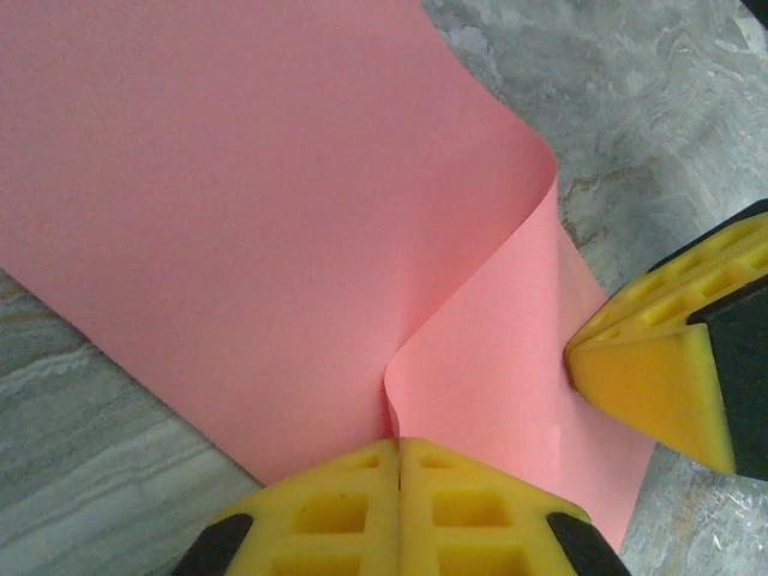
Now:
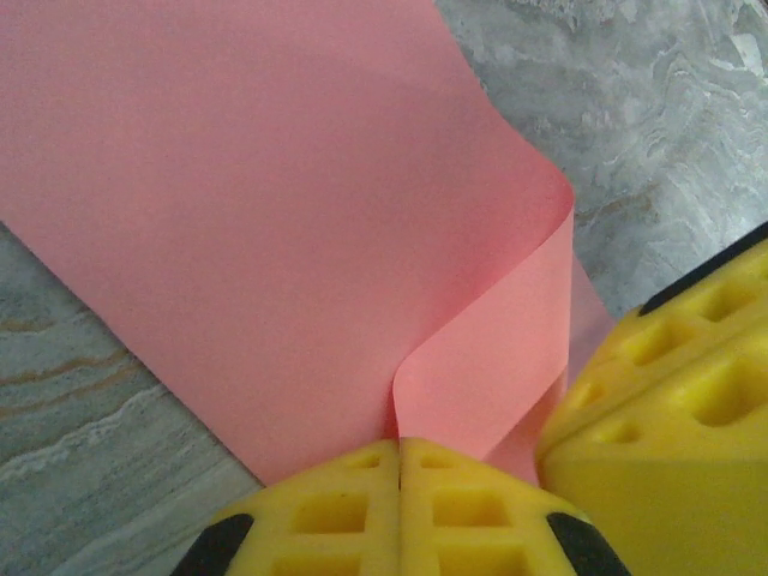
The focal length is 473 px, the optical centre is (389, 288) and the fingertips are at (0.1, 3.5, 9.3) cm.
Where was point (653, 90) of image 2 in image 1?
[657, 65]
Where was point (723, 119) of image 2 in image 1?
[726, 99]
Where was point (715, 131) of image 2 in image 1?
[718, 110]
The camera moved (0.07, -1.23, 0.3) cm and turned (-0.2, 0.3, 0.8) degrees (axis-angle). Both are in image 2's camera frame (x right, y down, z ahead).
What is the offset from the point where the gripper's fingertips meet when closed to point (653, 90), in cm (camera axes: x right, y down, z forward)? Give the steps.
In image 1: (657, 65)
Lens distortion: small
With the camera's turn undone = (657, 65) rotated by (0.2, -0.3, -0.8) degrees = (651, 60)
Parallax in y = 60 - 90 = -30 px
Pixels from centre = 60 - 288 = -228 px
Depth = (focal length * move down - pixels from centre * move ahead) / parallax = (473 * (-1.23) - (-228) * 0.3) / (-30) = (-581.79 - (-68.4)) / (-30) = -513.39 / (-30) = 17.1 cm
Right of the camera ~ 9.7 cm
Down from the camera ~ -7.3 cm
Offset = (right, down, depth) - fingertips = (9.7, -7.3, 17.1) - (0.1, 3.5, 9.3) = (9.6, -10.8, 7.8) cm
If I closed now, would that point be between the fingertips? no
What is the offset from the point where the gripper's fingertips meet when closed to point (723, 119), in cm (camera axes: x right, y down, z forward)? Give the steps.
In image 1: (726, 99)
Lens distortion: small
With the camera's turn undone = (726, 99) rotated by (0.2, -0.3, -0.8) degrees = (720, 93)
Parallax in y = 93 - 119 = -26 px
Pixels from centre = 93 - 288 = -195 px
Depth = (focal length * move down - pixels from centre * move ahead) / parallax = (473 * (-1.23) - (-195) * 0.3) / (-26) = (-581.79 - (-58.5)) / (-26) = -523.29 / (-26) = 20.1 cm
Right of the camera ~ 14.4 cm
Down from the camera ~ -7.3 cm
Offset = (right, down, depth) - fingertips = (14.4, -7.3, 20.1) - (0.1, 3.5, 9.3) = (14.3, -10.8, 10.8) cm
If I closed now, would that point be between the fingertips? no
